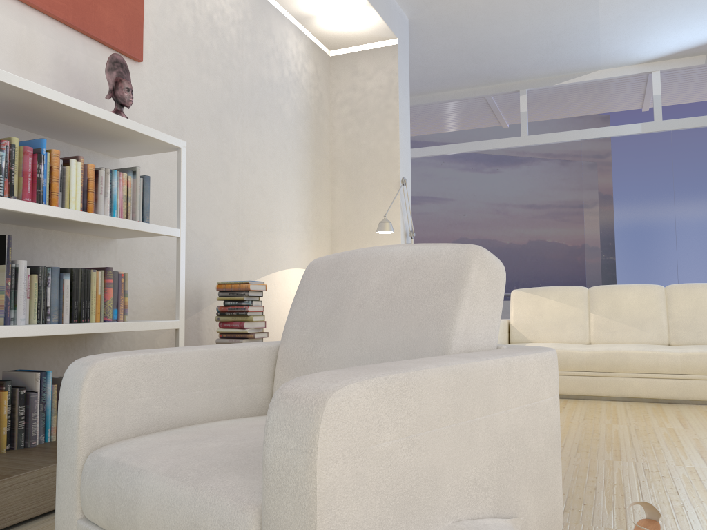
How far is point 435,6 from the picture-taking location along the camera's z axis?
5.91m

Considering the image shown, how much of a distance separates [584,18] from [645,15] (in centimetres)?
59

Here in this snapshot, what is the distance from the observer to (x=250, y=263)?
15.0 ft

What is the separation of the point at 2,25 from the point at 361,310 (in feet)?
7.46

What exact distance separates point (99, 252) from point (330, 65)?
3609mm

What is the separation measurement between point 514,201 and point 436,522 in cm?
1294

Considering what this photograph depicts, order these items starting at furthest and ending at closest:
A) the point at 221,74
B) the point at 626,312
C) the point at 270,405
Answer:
the point at 626,312 → the point at 221,74 → the point at 270,405

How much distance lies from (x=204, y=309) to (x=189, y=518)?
305 cm

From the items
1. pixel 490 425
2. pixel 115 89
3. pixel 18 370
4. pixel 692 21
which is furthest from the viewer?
pixel 692 21

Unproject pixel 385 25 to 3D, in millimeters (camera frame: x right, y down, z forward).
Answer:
(290, -2169, 5536)

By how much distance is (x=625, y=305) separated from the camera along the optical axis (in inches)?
195

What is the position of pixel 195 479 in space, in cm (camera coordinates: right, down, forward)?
(-29, 39, 111)

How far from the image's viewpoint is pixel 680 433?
3.28 metres

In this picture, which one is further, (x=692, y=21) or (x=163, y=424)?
(x=692, y=21)

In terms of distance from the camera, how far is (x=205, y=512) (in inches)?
41.4

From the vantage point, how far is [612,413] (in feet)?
12.8

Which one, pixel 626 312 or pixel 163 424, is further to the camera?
pixel 626 312

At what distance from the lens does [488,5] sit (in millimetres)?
5888

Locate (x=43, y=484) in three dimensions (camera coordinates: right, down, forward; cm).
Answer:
(-103, 73, 203)

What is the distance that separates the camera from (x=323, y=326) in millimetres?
1713

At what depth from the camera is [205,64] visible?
4.15m

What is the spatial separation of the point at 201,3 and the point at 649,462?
12.4 ft

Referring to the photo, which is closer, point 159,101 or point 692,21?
point 159,101
